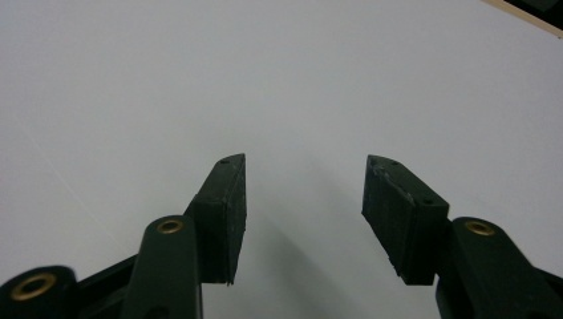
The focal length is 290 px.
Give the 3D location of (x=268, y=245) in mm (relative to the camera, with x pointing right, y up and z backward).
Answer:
(-6, -40, -133)

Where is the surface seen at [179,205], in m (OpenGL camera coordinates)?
(-0.048, -0.022, -0.138)

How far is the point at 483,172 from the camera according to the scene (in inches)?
6.90

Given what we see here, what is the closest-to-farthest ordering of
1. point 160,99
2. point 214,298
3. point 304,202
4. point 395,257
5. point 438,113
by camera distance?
point 395,257
point 214,298
point 304,202
point 160,99
point 438,113

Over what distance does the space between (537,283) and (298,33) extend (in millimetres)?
212

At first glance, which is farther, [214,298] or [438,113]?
[438,113]

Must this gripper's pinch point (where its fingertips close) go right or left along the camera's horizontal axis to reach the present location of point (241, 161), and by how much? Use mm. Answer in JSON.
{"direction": "left", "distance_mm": 22}

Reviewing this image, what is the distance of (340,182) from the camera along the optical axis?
0.156 meters

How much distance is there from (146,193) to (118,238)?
2.3 centimetres

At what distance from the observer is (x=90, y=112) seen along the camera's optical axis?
0.521 ft

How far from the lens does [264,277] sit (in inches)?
4.93

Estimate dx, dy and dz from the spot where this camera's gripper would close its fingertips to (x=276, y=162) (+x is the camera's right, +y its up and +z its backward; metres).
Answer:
(-0.011, 0.005, -0.045)

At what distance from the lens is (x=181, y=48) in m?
0.196

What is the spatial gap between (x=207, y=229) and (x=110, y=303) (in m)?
0.025

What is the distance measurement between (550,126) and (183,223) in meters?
0.261

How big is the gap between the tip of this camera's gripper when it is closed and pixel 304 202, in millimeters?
38

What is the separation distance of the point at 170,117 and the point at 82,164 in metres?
0.049

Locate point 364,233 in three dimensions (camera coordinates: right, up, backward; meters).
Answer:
(0.041, -0.037, -0.143)

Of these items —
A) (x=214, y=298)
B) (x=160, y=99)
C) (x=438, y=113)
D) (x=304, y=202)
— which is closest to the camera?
(x=214, y=298)

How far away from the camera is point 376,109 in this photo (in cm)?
19.1

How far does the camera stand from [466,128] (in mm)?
194

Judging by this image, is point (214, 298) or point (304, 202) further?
point (304, 202)

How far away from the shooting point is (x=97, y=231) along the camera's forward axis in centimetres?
12.6

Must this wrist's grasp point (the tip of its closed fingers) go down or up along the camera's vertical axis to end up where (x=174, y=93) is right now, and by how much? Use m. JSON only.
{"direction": "up", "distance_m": 0.046}

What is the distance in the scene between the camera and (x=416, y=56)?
23.0cm

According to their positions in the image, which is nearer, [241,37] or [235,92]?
[235,92]

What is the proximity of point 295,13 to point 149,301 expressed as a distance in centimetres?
24.1
